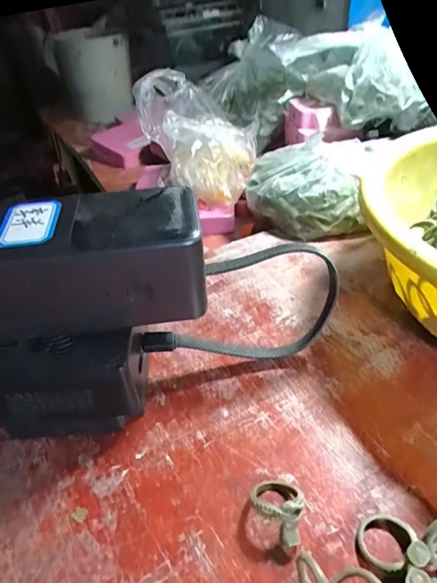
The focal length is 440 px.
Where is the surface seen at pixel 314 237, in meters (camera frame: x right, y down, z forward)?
(0.076, -0.043, 0.348)

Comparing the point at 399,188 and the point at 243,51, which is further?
the point at 243,51

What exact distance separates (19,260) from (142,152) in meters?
0.402

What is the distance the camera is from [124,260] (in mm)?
190

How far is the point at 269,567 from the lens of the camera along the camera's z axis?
176 millimetres

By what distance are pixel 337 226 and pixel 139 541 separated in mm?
259

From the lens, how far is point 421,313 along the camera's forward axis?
0.247 m

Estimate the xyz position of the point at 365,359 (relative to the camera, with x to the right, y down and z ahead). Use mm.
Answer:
(87, 40, 258)

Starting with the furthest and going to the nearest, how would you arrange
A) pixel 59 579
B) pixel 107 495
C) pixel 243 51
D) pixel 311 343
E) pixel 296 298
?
pixel 243 51
pixel 296 298
pixel 311 343
pixel 107 495
pixel 59 579

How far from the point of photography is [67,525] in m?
0.192

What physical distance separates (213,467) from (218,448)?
1.0 cm

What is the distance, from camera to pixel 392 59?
41.3cm

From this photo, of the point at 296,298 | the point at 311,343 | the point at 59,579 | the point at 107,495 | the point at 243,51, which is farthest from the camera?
the point at 243,51

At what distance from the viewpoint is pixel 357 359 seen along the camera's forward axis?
10.13 inches

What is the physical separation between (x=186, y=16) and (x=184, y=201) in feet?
1.674

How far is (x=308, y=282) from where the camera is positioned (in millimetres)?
315

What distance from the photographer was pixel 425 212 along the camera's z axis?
32.9 cm

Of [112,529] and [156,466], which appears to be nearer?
[112,529]

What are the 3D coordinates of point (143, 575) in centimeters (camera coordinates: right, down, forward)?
(-3.0, 11.4, 17.6)

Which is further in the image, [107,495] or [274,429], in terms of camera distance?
[274,429]

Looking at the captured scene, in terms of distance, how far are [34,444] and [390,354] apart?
0.668ft

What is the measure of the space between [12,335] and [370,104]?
362 mm

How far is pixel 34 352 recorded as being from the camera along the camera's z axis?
0.697ft
